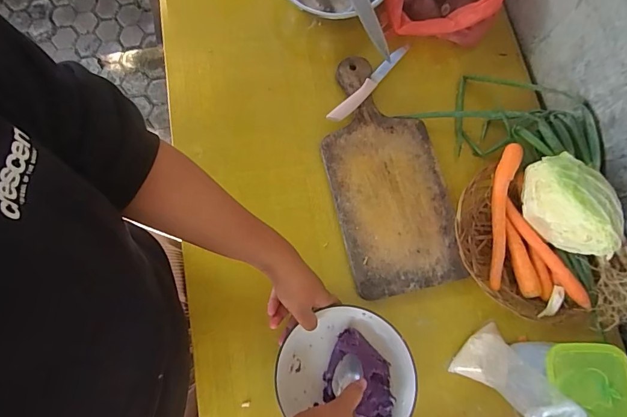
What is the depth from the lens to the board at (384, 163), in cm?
60.9
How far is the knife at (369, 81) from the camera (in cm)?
62.9
